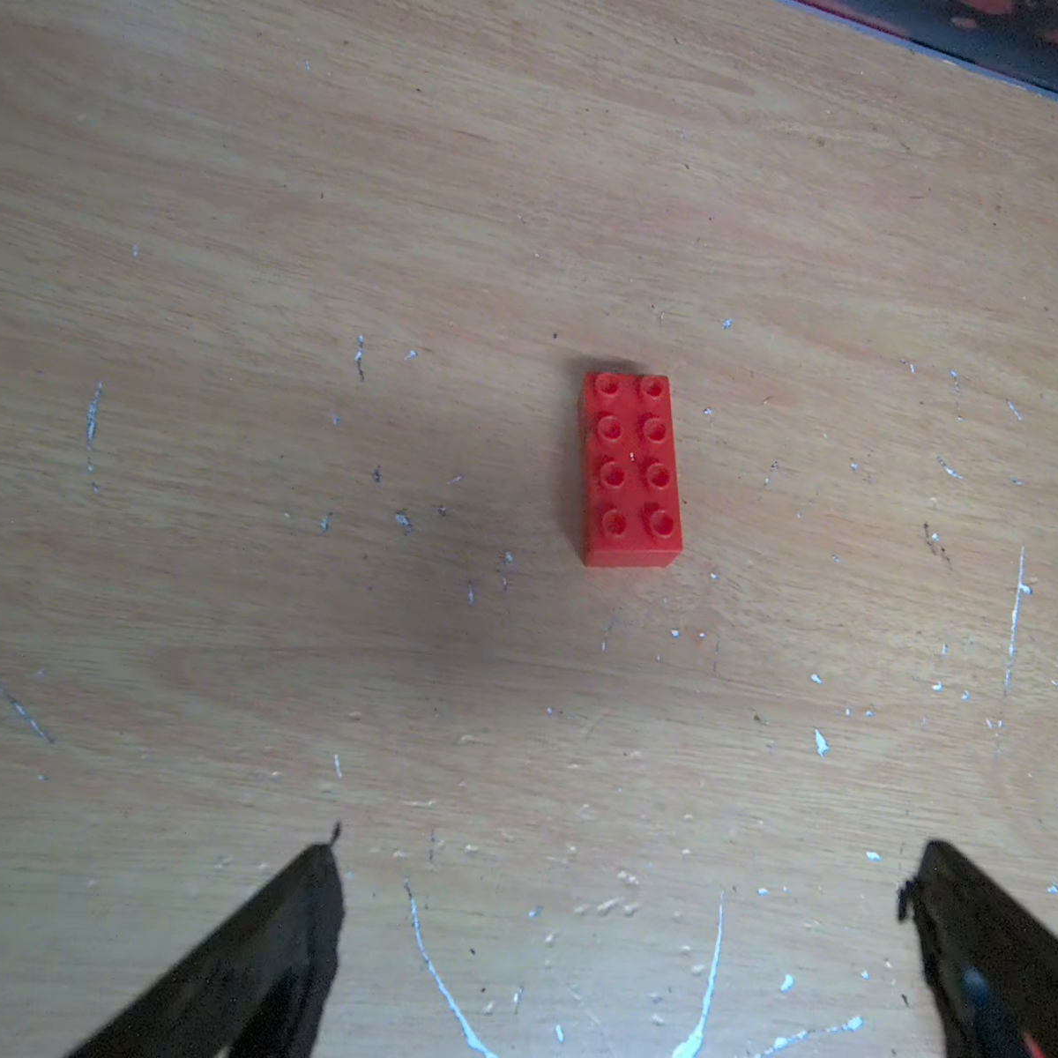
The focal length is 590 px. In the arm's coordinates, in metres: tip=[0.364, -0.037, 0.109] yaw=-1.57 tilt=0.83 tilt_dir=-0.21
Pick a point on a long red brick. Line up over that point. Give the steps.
Long red brick: at (634, 467)
Spot straight below the gripper: (543, 814)
Error right in the picture ≈ 0.026 m
Error up in the picture ≈ 0.106 m
Picture right, in the arm's axes = (cos(yaw), sin(yaw)) = (cos(-1.57), sin(-1.57)) = (0.001, -1.000)
Picture up, in the arm's axes = (-sin(yaw), cos(yaw)) = (1.000, 0.001)
Move = error right × picture right + error up × picture up = 0.026 × (0.001, -1.000) + 0.106 × (1.000, 0.001) = (0.106, -0.026) m
New position = tip + move = (0.364, -0.037) + (0.106, -0.026) = (0.470, -0.063) m
Distance to move = √(0.106² + (-0.026)²) = 0.109 m
Lined up before the move (within 0.02 m)? 0.109 ≥ 0.02, so no
